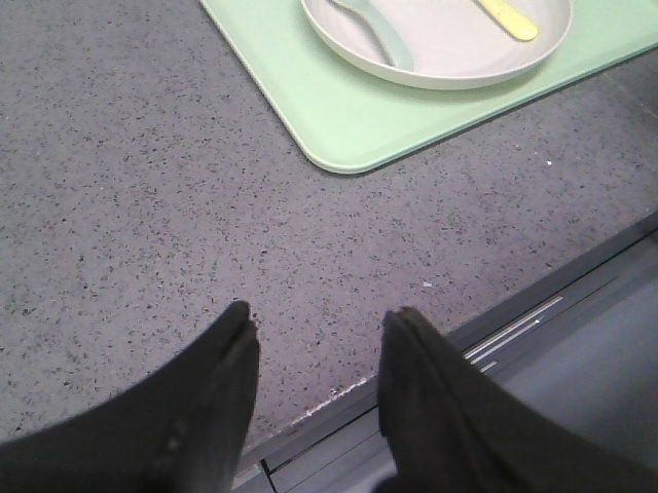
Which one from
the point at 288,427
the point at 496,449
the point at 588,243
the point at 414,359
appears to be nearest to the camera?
the point at 496,449

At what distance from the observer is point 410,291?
11.87 inches

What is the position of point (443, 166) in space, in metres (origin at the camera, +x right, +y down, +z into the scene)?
(0.080, -0.040, 0.354)

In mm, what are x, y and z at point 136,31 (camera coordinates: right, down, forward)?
(-160, -159, 420)

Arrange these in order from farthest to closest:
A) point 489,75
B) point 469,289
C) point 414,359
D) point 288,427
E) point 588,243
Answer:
point 489,75 → point 588,243 → point 469,289 → point 288,427 → point 414,359

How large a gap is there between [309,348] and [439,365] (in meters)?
0.197

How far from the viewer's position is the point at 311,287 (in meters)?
0.301

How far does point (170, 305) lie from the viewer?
29.1 cm

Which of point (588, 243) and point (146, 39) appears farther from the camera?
point (146, 39)

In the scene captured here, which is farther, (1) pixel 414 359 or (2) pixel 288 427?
(2) pixel 288 427

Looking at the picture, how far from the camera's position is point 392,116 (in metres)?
0.374

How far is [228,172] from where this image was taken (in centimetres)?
34.5

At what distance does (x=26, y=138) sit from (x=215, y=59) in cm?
14.9

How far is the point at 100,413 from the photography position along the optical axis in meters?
0.071

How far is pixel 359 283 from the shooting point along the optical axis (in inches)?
11.93

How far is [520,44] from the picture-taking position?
0.422 metres

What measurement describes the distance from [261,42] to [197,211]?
6.59 inches

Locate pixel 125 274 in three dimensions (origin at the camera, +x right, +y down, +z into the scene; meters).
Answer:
(-0.121, 0.030, 0.301)

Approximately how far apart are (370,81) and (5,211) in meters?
0.268

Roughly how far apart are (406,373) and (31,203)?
0.307 meters

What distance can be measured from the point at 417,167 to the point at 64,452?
313 millimetres

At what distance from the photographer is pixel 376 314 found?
0.959ft

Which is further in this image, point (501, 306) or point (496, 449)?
point (501, 306)
